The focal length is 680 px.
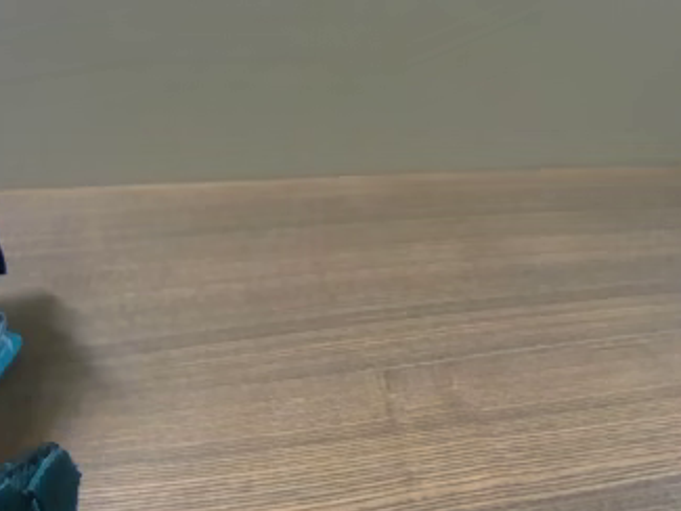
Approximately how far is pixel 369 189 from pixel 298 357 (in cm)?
23.9

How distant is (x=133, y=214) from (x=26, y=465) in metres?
0.486

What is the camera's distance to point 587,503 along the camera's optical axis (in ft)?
1.015

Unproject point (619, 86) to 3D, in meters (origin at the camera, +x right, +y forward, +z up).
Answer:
(0.264, 0.618, 0.160)

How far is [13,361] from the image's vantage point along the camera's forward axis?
0.402 m

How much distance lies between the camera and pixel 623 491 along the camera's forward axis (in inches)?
12.39

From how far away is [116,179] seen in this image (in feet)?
1.992

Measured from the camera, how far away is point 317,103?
1.944 ft

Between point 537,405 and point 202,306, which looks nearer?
point 537,405

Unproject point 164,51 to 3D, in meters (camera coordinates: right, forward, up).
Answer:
(-0.139, 0.554, 0.163)

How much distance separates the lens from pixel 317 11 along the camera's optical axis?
0.551 meters

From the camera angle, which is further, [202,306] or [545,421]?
[202,306]

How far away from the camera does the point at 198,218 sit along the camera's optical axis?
55.4 cm

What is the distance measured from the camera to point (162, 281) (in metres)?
0.474

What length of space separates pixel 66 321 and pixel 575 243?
366 millimetres

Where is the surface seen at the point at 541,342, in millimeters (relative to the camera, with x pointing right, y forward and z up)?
(126, 415, -54)

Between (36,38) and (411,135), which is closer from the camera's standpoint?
(36,38)

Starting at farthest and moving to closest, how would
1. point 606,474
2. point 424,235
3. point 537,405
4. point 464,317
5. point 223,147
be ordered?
point 223,147
point 424,235
point 464,317
point 537,405
point 606,474

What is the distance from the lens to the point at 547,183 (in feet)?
2.037

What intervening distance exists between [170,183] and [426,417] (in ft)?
1.140

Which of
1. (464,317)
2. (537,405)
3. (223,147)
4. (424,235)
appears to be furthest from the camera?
(223,147)

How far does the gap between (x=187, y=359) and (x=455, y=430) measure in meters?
0.159

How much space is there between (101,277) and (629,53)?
48.9cm
